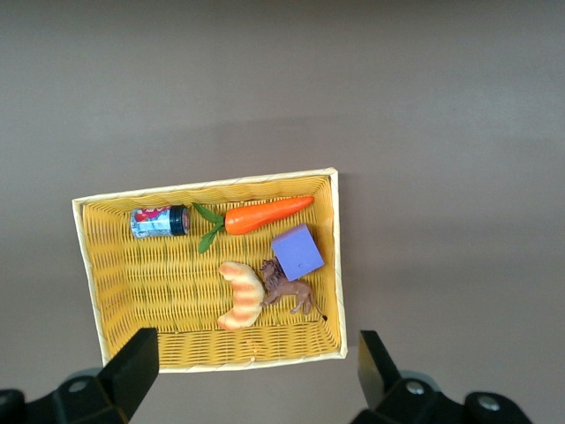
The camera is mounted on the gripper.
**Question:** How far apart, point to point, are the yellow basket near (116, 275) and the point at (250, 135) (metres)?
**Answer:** Somewhere around 0.319 metres.

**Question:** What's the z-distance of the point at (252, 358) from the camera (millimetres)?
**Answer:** That's 539 millimetres.

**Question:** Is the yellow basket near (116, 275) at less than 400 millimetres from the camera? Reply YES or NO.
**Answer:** NO

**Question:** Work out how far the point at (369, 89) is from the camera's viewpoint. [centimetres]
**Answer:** I'd say 53.3 centimetres.

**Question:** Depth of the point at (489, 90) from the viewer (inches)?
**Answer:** Maybe 20.8 inches.

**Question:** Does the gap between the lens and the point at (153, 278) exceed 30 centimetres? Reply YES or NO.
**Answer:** YES

